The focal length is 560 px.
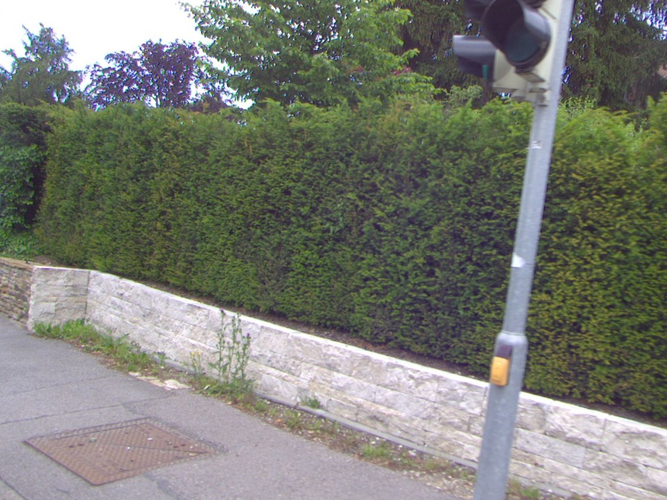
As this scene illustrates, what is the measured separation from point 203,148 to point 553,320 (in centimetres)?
505

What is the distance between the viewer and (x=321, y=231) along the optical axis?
5.83 metres

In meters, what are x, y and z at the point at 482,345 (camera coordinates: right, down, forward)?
(1.25, 0.76, 4.50)

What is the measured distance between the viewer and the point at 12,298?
8753 mm

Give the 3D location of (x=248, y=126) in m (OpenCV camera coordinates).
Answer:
(-0.98, -1.40, 6.91)

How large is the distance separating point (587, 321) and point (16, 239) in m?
9.59

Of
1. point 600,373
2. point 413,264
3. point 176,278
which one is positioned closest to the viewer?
point 600,373

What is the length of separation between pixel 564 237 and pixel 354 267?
2035 millimetres

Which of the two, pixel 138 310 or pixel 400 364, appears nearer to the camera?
pixel 400 364

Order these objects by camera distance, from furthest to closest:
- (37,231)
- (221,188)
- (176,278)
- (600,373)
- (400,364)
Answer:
(37,231)
(176,278)
(221,188)
(400,364)
(600,373)

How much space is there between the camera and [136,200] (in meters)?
8.35

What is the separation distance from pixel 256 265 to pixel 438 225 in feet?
7.65

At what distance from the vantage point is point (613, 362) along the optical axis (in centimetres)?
387

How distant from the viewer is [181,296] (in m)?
7.33

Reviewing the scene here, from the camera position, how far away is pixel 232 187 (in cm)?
680

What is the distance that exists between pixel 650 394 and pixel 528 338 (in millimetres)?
1715

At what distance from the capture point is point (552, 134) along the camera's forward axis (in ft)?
8.55

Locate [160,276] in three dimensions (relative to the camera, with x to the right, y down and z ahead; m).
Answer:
(-2.28, 0.35, 7.83)

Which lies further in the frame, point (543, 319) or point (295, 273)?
point (295, 273)

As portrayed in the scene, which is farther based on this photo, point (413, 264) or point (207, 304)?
point (207, 304)

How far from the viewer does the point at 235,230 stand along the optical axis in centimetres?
673

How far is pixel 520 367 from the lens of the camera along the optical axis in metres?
2.56

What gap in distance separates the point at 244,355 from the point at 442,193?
2.55m
